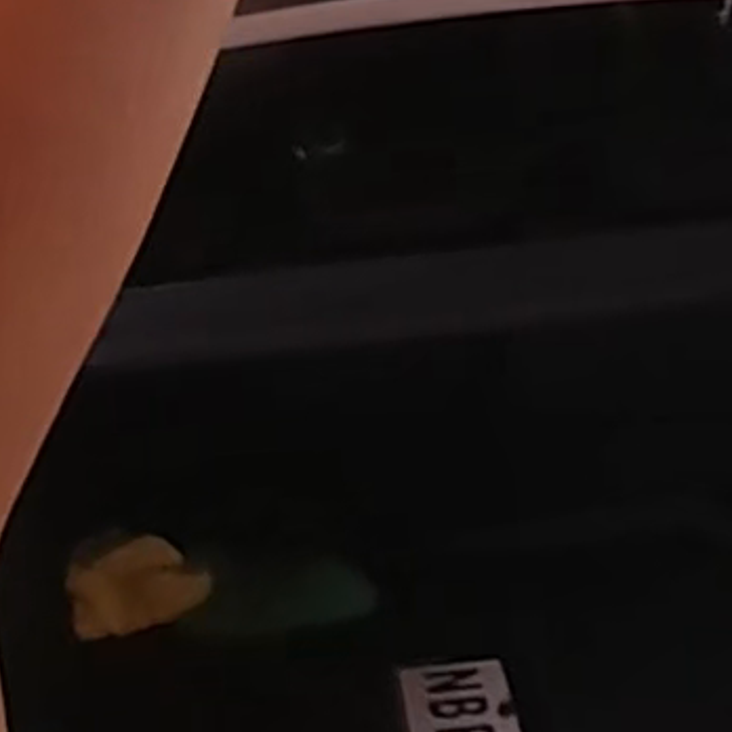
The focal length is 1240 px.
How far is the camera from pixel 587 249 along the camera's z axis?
5.998 feet

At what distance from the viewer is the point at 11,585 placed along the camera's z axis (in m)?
1.655

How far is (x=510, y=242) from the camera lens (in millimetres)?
1848

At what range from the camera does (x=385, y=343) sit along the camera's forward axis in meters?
1.882

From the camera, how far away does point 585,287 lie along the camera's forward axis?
1.838m

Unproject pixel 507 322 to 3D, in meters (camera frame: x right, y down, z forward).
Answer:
(0.207, -0.066, 1.867)

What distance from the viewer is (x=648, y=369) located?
182.0 cm

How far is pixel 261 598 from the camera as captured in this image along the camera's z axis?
1.849 metres

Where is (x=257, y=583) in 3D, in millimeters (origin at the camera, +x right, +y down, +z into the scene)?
(-162, 318, 1847)

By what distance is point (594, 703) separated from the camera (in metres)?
1.810

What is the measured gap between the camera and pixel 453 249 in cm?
186.1

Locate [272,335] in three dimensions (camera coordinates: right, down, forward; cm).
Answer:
(-14.1, -4.7, 184.6)
